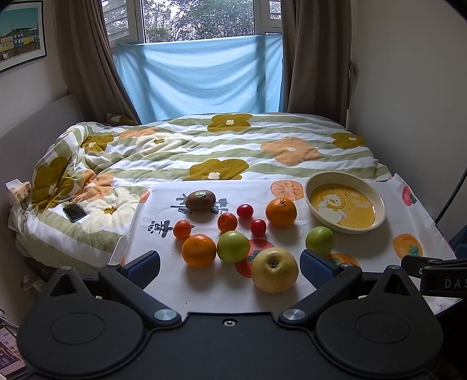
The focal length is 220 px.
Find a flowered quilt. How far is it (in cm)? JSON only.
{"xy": [101, 168], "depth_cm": 101.6}
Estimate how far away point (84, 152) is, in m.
1.007
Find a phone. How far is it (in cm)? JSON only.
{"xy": [73, 211], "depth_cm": 77.6}
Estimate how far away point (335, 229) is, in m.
0.391
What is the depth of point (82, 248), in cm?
65.0
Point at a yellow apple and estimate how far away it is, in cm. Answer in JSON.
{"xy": [274, 268], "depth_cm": 29.8}
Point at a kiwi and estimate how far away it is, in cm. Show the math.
Location: (201, 199)
Edge pixels: (186, 200), (215, 200)
Apparent size = 215 − 186 = 29 px
Physical size ≈ 6.3 cm
Distance = focal length × physical size / apparent size = 220 × 6.3 / 29 = 47.8 cm
